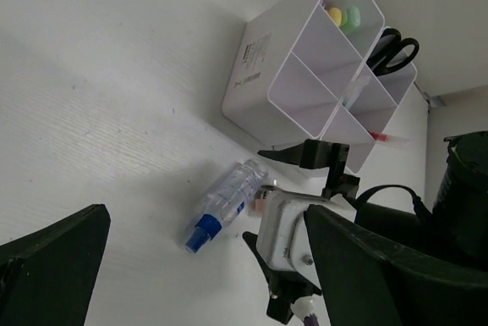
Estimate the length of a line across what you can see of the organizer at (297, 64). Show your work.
Real span ≈ 21.7 cm
Opposite edges: (251, 21), (395, 108)
Span in the image = sqrt((395 - 251)^2 + (108 - 21)^2) = 168 px
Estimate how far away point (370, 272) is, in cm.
8.9
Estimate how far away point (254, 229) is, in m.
0.40
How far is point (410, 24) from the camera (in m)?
0.69
